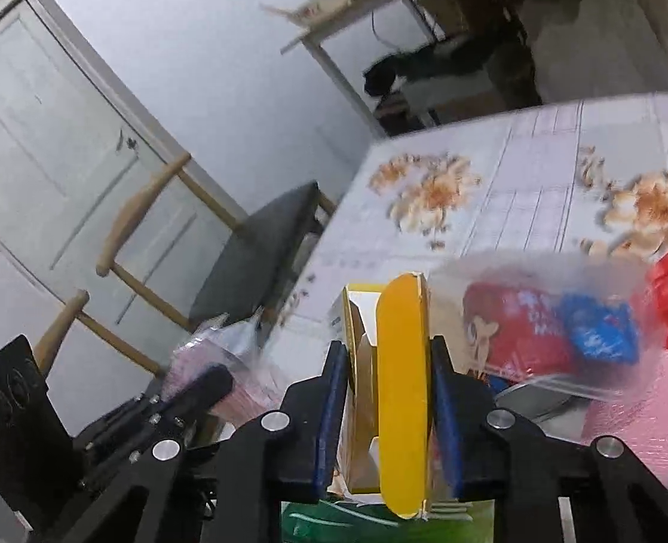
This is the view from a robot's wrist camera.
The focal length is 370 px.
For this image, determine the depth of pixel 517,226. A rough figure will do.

Roughly 32 centimeters.

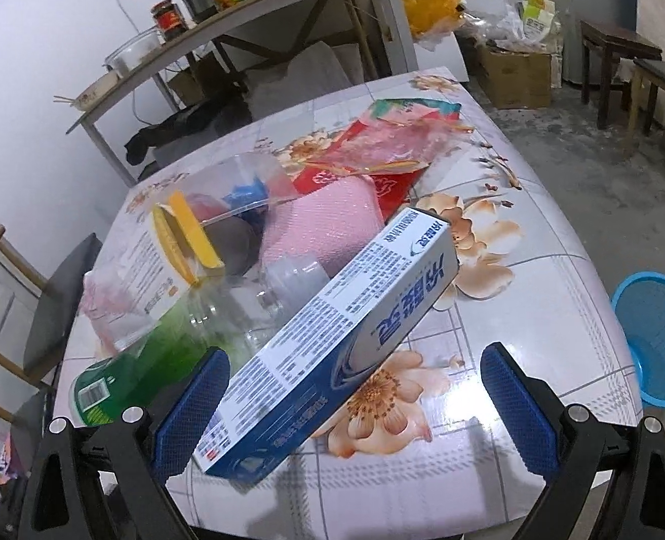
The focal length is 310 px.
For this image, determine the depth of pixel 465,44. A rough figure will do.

Roughly 118 centimeters.

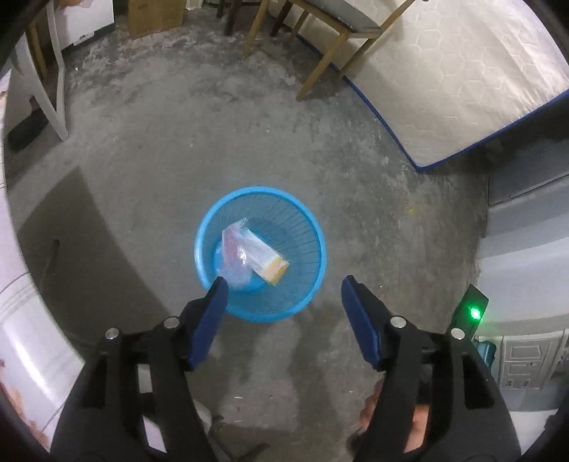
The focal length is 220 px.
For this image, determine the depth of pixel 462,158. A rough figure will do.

Roughly 153 centimeters.

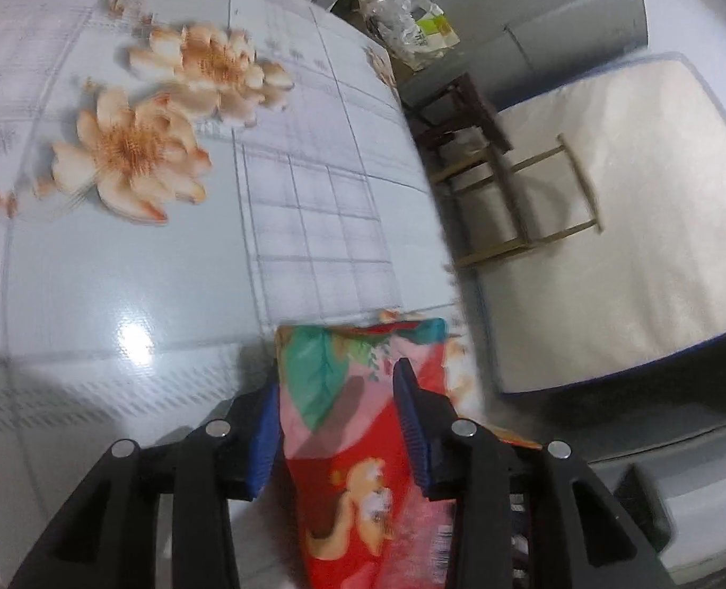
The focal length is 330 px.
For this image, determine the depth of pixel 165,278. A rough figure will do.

Roughly 10 centimeters.

